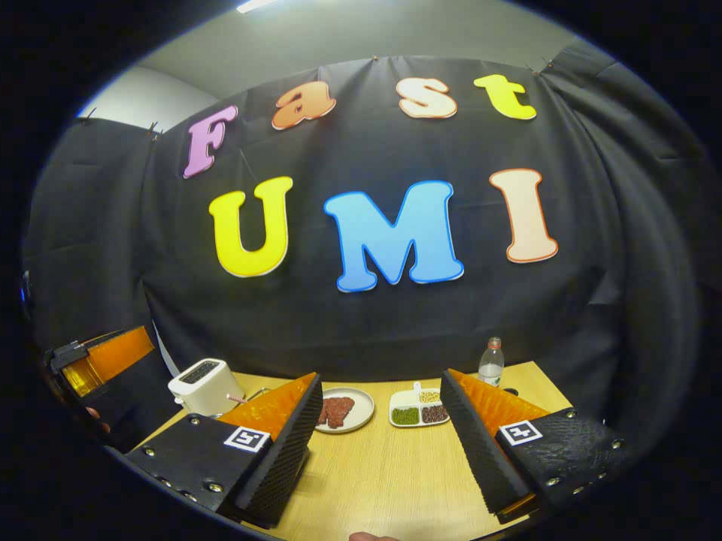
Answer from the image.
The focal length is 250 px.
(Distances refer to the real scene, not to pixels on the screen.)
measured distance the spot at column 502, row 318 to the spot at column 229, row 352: 94.4 cm.
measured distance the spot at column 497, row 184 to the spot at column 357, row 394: 79.8 cm.
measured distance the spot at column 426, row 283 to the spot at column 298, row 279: 36.1 cm.
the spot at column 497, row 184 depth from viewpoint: 56.0 cm.
